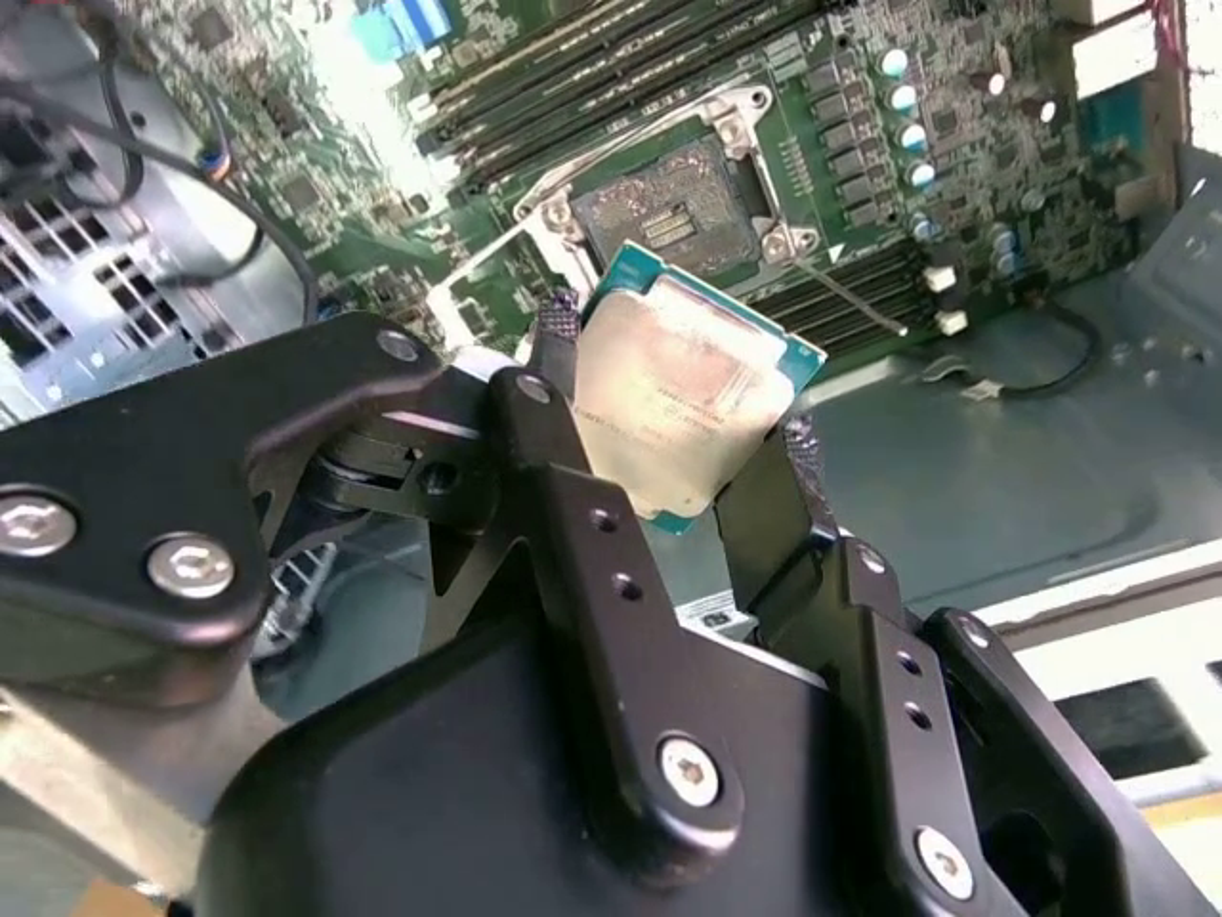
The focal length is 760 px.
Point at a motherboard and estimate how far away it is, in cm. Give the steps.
Pixel: (461, 157)
Edge pixels: (235, 178), (1140, 178)
Apparent span = 1140 − 235 = 905 px
Actual span ≈ 32.6 cm
Distance from the camera = focal length × actual span ÷ apparent span = 760 × 32.6 ÷ 905 = 27.4 cm
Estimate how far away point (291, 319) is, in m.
0.34
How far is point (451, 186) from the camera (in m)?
0.28
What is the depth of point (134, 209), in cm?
30.8
